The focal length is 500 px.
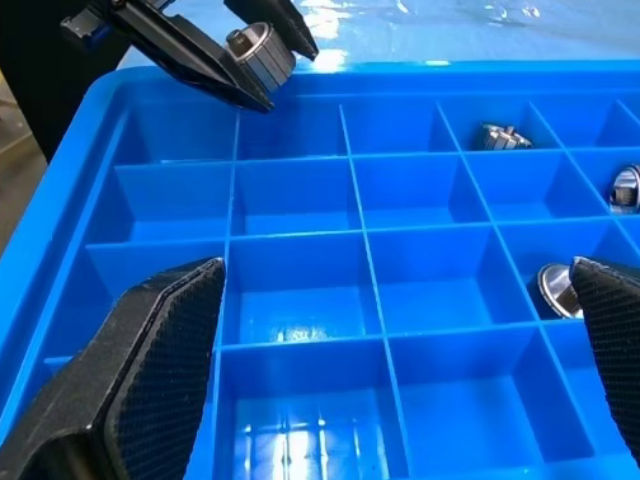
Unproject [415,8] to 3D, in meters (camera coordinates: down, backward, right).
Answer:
(-0.220, -0.458, 0.091)

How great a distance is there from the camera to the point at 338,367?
175 mm

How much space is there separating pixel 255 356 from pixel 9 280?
81 mm

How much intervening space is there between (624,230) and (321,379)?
0.455ft

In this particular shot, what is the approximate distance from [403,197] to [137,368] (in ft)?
0.630

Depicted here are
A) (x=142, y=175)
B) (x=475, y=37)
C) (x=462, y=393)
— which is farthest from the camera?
(x=475, y=37)

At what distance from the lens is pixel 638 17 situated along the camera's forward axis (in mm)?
448

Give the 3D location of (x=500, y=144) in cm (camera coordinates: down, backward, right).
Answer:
(-5.0, -25.5, 9.5)

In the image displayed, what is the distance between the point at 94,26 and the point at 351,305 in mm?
157

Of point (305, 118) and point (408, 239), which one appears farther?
point (305, 118)

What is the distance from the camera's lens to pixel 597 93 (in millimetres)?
262

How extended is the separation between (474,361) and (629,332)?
103 mm

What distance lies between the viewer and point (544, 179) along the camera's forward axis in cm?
24.3

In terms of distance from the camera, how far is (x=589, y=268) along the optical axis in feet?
0.308

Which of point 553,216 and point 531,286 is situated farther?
point 553,216

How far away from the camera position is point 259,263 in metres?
0.205

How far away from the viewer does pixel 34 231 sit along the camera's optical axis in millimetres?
174

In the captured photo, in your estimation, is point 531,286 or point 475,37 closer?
point 531,286

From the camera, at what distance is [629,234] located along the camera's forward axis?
20.9 cm

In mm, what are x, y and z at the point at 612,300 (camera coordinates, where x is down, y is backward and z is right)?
(11, -86, 52)

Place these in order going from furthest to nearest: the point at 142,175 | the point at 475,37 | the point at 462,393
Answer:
the point at 475,37 > the point at 142,175 > the point at 462,393

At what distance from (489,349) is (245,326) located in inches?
3.75

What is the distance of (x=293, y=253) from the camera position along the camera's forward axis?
20.3 centimetres
